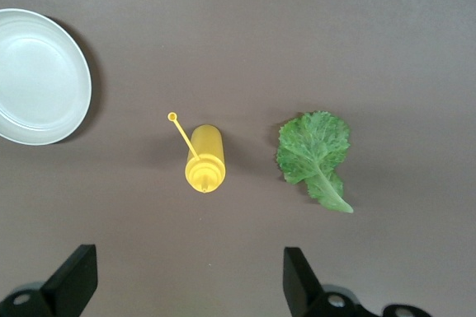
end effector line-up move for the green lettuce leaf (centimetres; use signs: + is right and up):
+16.7, +1.1
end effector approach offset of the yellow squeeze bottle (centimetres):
20.0
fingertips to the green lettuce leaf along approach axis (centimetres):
32.7
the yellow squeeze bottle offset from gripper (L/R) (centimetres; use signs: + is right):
+0.3
